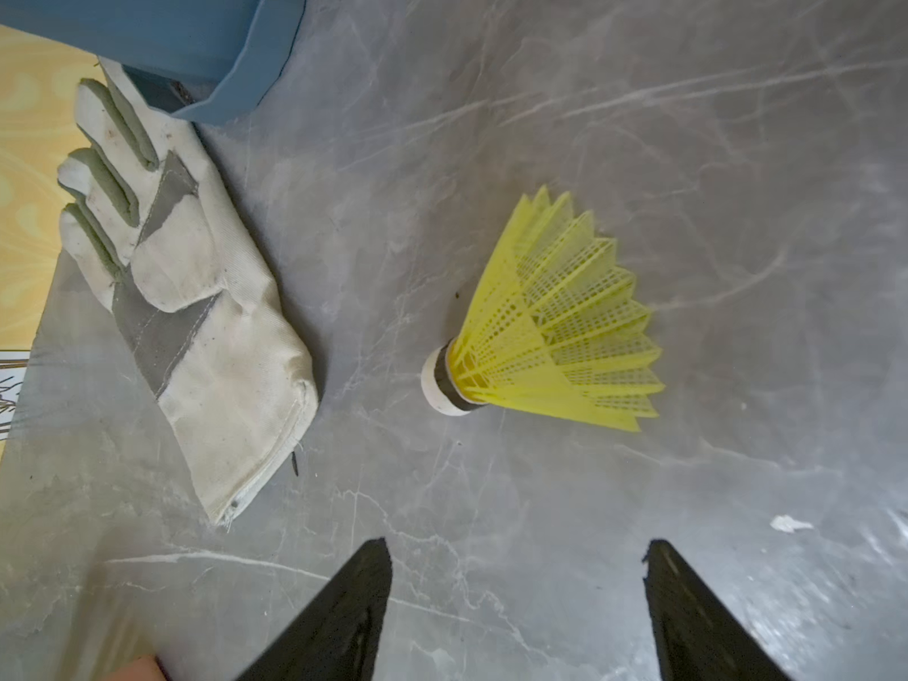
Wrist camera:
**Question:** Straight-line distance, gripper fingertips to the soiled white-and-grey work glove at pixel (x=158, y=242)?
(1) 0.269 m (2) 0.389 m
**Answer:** 1

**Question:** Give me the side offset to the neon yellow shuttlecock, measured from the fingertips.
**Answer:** right by 0.020 m

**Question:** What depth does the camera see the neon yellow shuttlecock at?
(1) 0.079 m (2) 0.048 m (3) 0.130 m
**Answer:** 3

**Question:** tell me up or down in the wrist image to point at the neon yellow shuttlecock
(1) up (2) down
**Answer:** 1

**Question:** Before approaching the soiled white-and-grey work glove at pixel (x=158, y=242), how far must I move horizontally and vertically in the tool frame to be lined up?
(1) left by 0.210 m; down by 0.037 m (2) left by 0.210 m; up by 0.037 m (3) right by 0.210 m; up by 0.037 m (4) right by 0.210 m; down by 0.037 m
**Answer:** 2

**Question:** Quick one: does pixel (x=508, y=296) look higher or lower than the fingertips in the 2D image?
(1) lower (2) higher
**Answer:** 2

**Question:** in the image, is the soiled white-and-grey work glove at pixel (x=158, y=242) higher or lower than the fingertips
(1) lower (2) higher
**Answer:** 2

